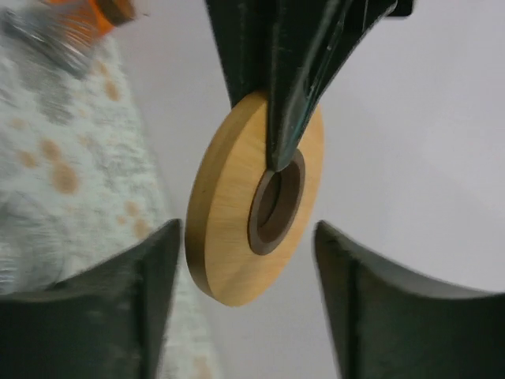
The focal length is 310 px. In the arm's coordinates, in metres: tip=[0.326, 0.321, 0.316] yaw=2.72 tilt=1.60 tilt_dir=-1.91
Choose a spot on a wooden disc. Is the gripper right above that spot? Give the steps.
Wooden disc: pixel (233, 274)
Going straight down, the gripper lands at: (246, 227)
Offset right in the image ≈ 0.012 m, after correcting for the viewing angle (in raw pixels, the point is left of the landing spot)
Offset up in the image ≈ -0.017 m
Image right, in the arm's axes = (cos(yaw), sin(yaw)) = (cos(2.72), sin(2.72)) = (-0.912, 0.409)
Image up, in the arm's axes = (-sin(yaw), cos(yaw)) = (-0.409, -0.912)
Move = offset right · image right + offset up · image up = 0.012 · (-0.912, 0.409) + (-0.017) · (-0.409, -0.912) = (-0.004, 0.020) m
Goal = tip + move = (0.326, 0.321) + (-0.004, 0.020) = (0.322, 0.341) m
Length of the move = √((-0.004)² + 0.020²) = 0.02040 m
Lined up (within 0.02 m)? 0.02040 ≥ 0.02, so no
